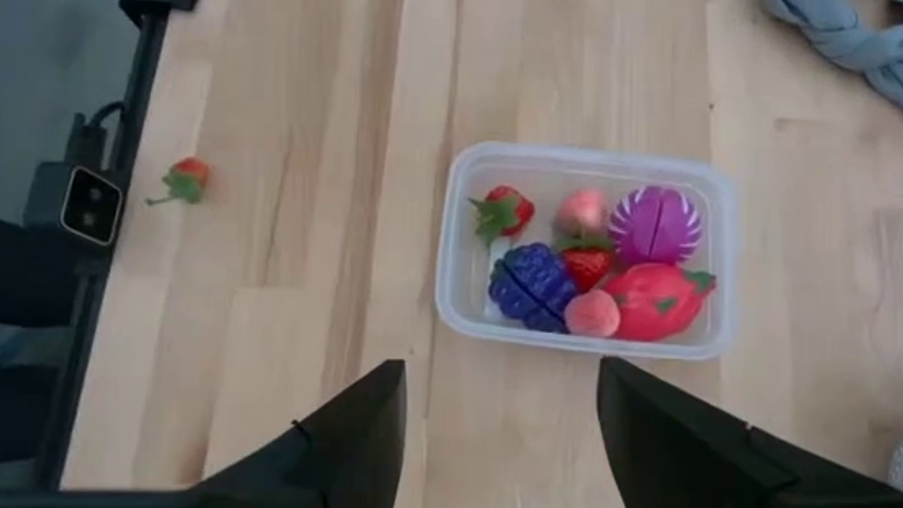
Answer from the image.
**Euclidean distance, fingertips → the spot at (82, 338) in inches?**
14.2in

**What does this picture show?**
A black gripper is over a light wooden table with a clear plastic container of toy fruit, and a single strawberry lies on the table to the left.

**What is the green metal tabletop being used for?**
The tabletop is light wood, not green metal.

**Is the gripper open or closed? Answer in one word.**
Open

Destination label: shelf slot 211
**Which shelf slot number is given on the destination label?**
The destination label gives shelf slot 211.

